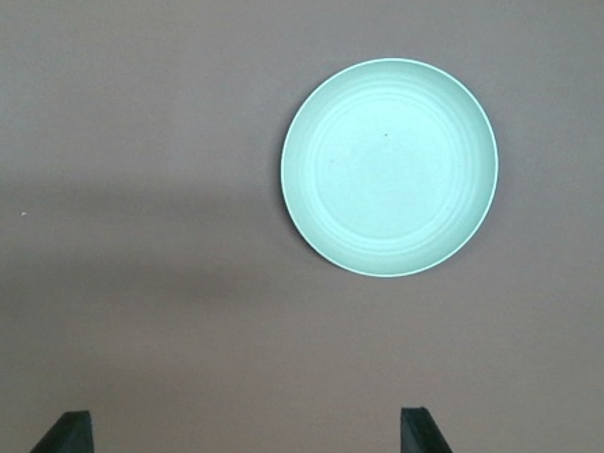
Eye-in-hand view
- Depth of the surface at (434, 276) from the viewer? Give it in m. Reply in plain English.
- Around 0.584 m.
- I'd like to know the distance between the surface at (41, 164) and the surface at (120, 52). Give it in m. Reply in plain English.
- About 0.148 m, straight-line.
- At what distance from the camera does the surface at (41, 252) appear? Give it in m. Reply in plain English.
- Approximately 0.564 m.
